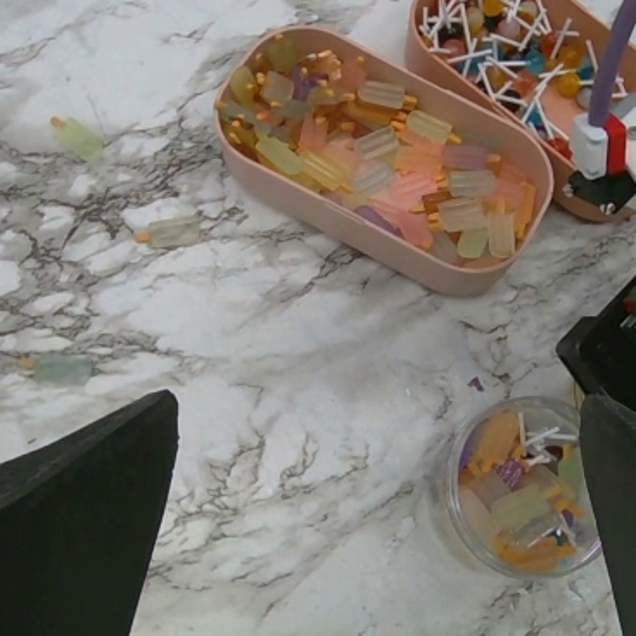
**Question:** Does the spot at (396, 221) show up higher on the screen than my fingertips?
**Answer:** Yes.

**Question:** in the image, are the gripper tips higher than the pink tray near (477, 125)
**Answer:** No.

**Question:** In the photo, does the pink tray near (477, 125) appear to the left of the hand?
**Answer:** No

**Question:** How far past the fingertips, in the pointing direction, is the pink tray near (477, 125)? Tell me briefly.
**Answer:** About 10.5 in along the axis.

